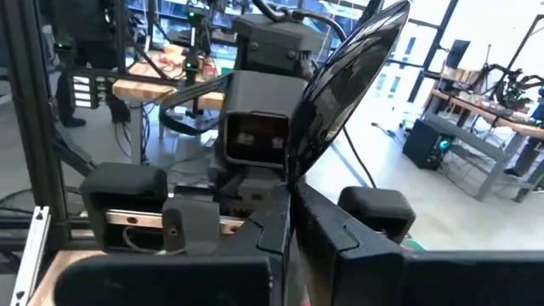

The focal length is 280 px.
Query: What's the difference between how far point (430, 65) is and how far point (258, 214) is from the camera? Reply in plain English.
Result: With point (258, 214) set to zero depth, point (430, 65) sits at 409.9 centimetres.
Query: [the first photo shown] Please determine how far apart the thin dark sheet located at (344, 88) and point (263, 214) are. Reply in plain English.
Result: The estimated distance from point (263, 214) to the thin dark sheet located at (344, 88) is 4.8 centimetres.
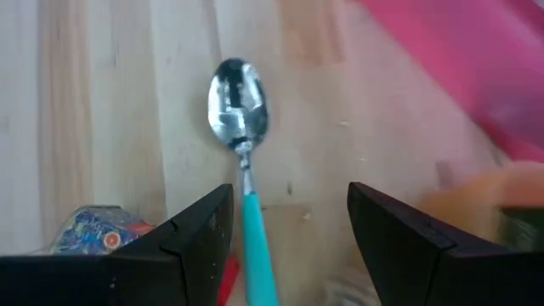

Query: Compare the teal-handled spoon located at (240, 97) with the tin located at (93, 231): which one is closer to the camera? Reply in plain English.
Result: Of the teal-handled spoon located at (240, 97) and the tin located at (93, 231), the one in front from the camera's view is the tin.
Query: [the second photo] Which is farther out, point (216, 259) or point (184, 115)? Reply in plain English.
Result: Of point (216, 259) and point (184, 115), the camera is farther from point (184, 115).
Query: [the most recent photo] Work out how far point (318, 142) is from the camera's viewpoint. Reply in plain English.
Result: Looking through the camera, point (318, 142) is about 18.6 centimetres away.
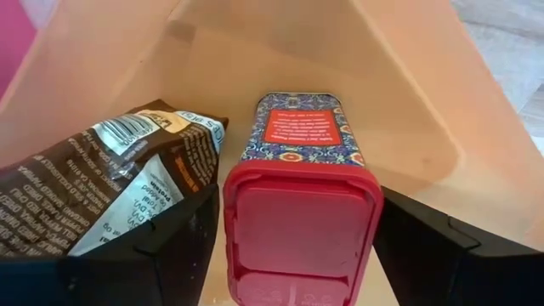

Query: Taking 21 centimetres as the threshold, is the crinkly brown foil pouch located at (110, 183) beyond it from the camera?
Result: No
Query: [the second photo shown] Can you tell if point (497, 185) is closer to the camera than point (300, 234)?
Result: Yes
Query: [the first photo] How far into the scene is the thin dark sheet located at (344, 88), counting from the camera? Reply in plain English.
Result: The depth at the thin dark sheet located at (344, 88) is 9.1 centimetres.
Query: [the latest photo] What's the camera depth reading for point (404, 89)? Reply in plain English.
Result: The estimated depth of point (404, 89) from the camera is 14.4 centimetres.
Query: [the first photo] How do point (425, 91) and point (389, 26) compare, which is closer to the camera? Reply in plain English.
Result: Between point (425, 91) and point (389, 26), the one more in the foreground is point (389, 26).
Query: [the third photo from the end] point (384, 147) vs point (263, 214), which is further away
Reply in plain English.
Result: Of the two, point (384, 147) and point (263, 214), the farther is point (384, 147).
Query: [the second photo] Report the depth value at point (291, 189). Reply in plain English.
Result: The distance between the camera and point (291, 189) comes out to 17.9 centimetres.
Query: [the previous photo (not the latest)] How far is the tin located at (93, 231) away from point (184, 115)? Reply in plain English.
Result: The Euclidean distance from the tin located at (93, 231) to point (184, 115) measures 8.8 centimetres.
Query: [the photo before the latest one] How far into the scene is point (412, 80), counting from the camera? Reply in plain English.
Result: The camera is separated from point (412, 80) by 19.9 centimetres.
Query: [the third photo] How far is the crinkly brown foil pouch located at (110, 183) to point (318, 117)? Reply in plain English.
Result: The estimated distance from point (318, 117) to the crinkly brown foil pouch located at (110, 183) is 8.4 centimetres.
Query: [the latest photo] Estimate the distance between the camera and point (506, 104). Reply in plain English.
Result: Point (506, 104) has a depth from the camera of 14.3 centimetres.
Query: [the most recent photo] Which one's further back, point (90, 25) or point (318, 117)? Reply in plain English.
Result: Comparing how far point (90, 25) and point (318, 117) are from the camera, the farther is point (90, 25).
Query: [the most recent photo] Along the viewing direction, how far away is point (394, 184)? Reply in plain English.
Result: The camera sees point (394, 184) at a depth of 17.1 centimetres.
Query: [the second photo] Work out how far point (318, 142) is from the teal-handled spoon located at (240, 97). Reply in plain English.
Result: The segment joining point (318, 142) and the teal-handled spoon located at (240, 97) has a length of 6.0 centimetres.
